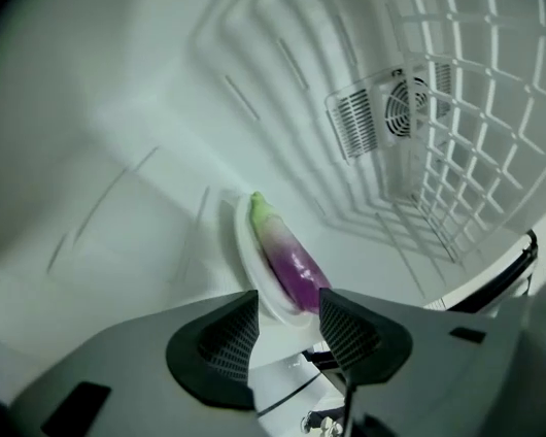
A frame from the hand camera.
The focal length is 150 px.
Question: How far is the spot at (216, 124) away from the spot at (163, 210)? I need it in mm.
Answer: They're about 104mm apart.

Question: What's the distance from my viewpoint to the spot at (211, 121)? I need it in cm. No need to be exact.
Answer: Around 14cm.

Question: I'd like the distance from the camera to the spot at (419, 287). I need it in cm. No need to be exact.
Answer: 17cm or so.

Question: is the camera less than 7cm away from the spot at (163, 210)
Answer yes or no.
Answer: No.

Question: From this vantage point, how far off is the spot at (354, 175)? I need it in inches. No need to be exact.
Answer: It's about 9in away.

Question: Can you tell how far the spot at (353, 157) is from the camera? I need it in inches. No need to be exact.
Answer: That's 8in.

